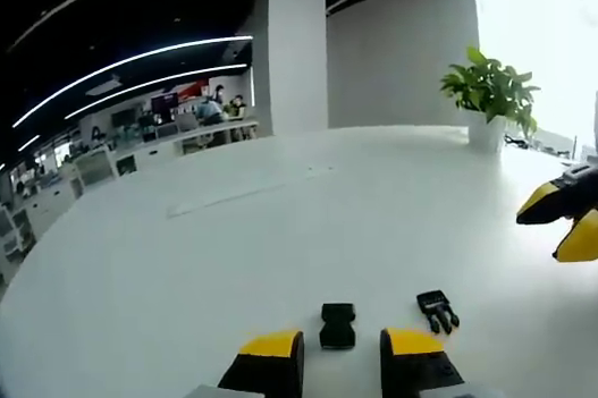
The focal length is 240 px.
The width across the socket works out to 0.6 in.
